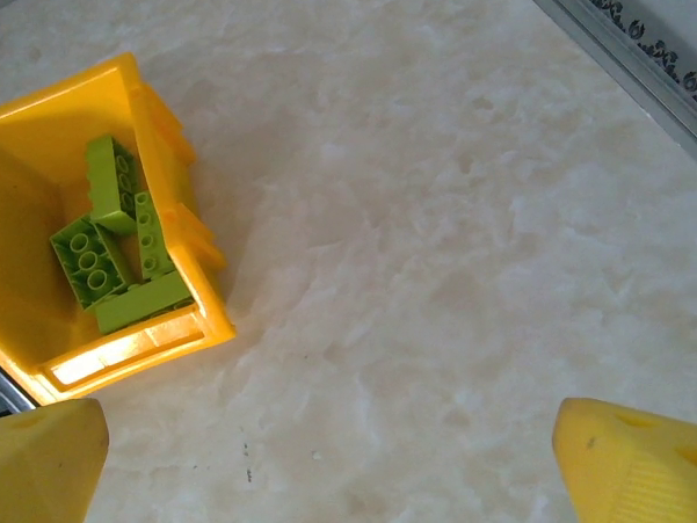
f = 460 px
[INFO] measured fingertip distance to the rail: 38.7 centimetres
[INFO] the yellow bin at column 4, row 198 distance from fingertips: 28.3 centimetres
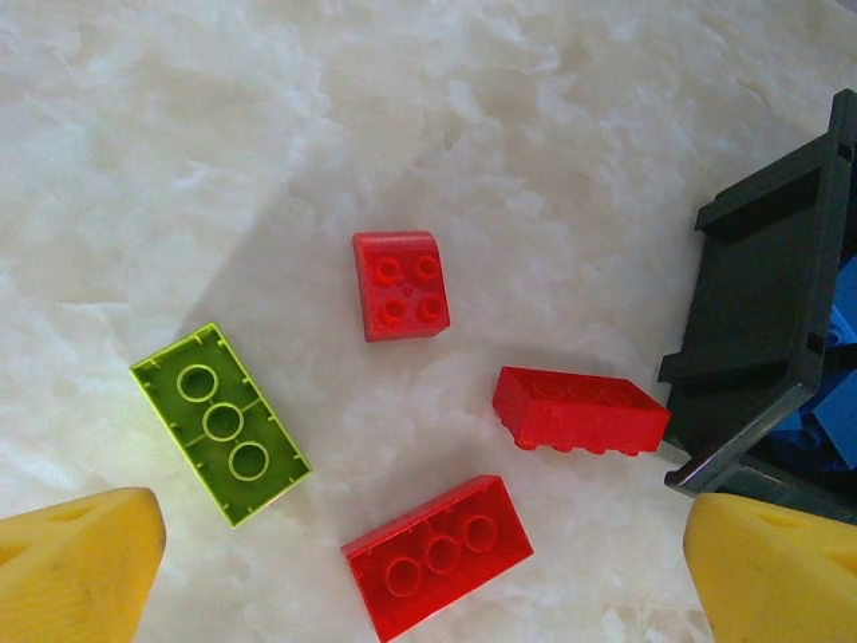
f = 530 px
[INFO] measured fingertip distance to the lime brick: 11.4 centimetres
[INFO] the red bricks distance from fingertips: 12.8 centimetres
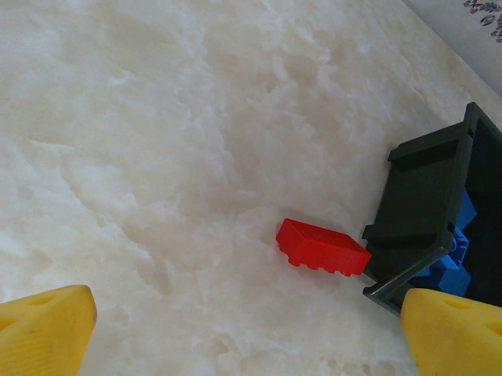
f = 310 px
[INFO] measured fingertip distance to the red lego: 13.0 centimetres
